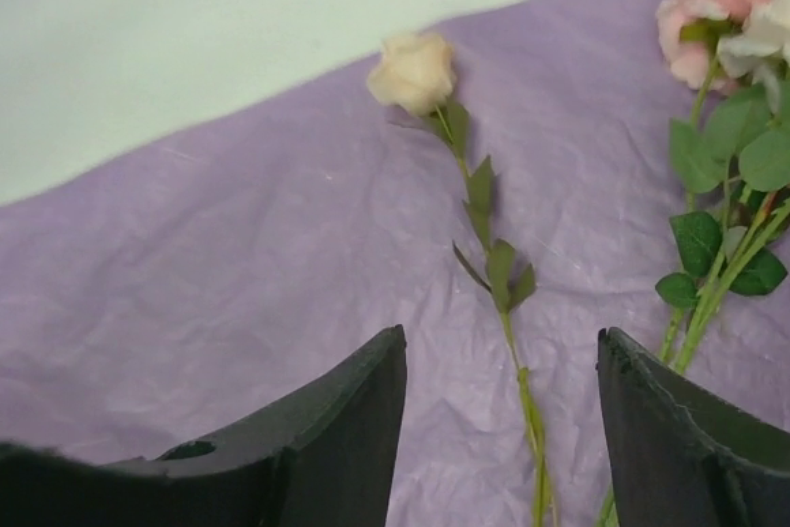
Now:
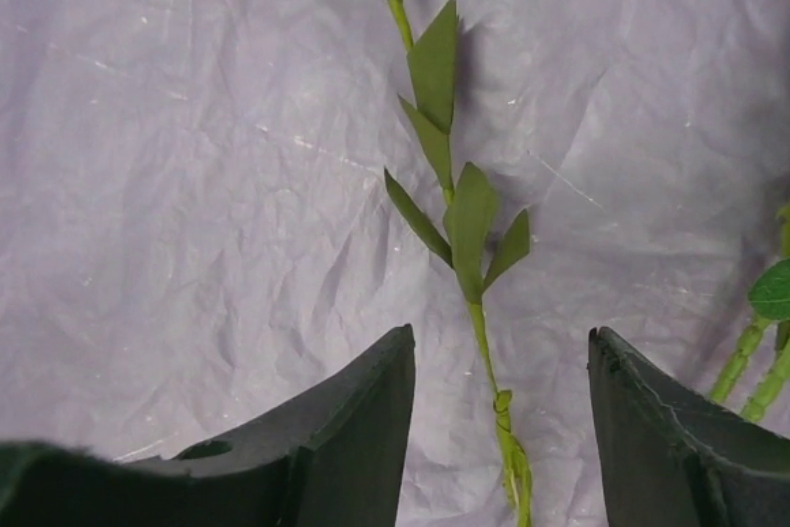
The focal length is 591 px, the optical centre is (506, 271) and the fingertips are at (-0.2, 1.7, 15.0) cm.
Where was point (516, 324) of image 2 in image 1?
[529, 335]
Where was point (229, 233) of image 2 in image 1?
[362, 284]
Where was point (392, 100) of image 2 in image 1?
[457, 210]
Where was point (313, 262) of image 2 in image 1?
[409, 299]
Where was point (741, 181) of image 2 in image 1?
[656, 247]
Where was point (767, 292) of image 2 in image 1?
[669, 293]
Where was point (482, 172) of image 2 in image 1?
[507, 243]
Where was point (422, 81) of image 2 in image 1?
[473, 194]
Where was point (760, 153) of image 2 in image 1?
[665, 231]
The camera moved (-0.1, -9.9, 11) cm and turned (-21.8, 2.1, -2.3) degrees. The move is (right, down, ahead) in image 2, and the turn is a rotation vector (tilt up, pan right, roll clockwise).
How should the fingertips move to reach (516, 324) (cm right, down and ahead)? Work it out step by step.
Match in image 1: (529, 335)
Lens distortion: small
With the camera's turn undone = (529, 335) rotated by (21.8, -2.1, 2.3) degrees = (509, 106)
Shift in y = 106 - 324 = -218 px
Pixels from centre = 106 - 271 = -165 px
Depth = (focal length × move down - pixels from centre × move ahead) / shift = (591 × (-9.9) - (-165) × 11) / (-218) = (-5850.9 - (-1815)) / (-218) = -4035.9 / (-218) = 18.5 cm
Right of the camera = (x - centre x) × depth / focal length = (516 - 506) × 18.5 / 591 = 0.3 cm
Down from the camera = (y - centre y) × depth / focal length = (324 - 271) × 18.5 / 591 = 1.7 cm
From the fingertips = (right, down, depth) - fingertips = (0.3, 1.7, 18.5) - (-0.2, 1.7, 15.0) = (0.5, 0.0, 3.5) cm
Would the fingertips close on that exact spot? no
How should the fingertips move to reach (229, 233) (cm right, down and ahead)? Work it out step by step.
Match in image 1: (362, 284)
Lens distortion: small
With the camera's turn undone = (362, 284) rotated by (21.8, -2.1, 2.3) degrees = (332, 42)
Shift in y = 42 - 233 = -191 px
Pixels from centre = 42 - 271 = -229 px
Depth = (focal length × move down - pixels from centre × move ahead) / shift = (591 × (-9.9) - (-229) × 11) / (-191) = (-5850.9 - (-2519)) / (-191) = -3331.9 / (-191) = 17.4 cm
Right of the camera = (x - centre x) × depth / focal length = (229 - 506) × 17.4 / 591 = -8.2 cm
Down from the camera = (y - centre y) × depth / focal length = (233 - 271) × 17.4 / 591 = -1.1 cm
From the fingertips = (right, down, depth) - fingertips = (-8.2, -1.1, 17.4) - (-0.2, 1.7, 15.0) = (-8.0, -2.8, 2.4) cm
Would the fingertips close on that exact spot? no
